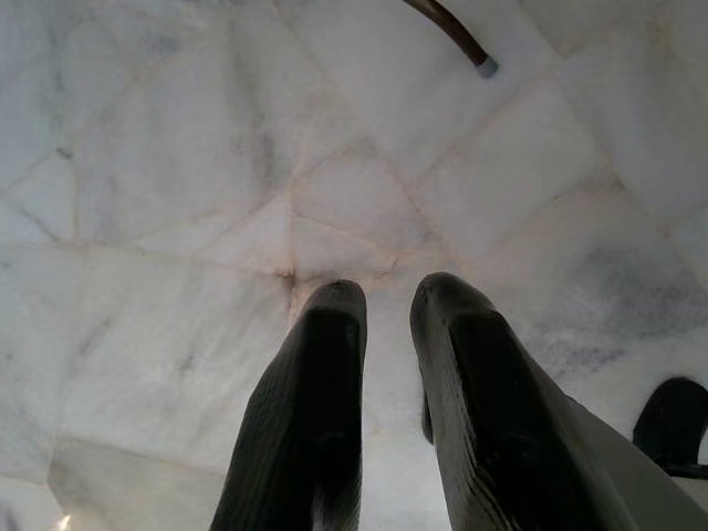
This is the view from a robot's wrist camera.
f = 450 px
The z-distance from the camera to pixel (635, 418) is 61 cm.
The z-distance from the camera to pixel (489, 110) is 67 cm.
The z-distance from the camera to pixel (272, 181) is 72 cm.
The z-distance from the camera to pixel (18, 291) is 80 cm.
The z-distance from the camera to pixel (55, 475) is 76 cm.
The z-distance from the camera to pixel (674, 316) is 61 cm.
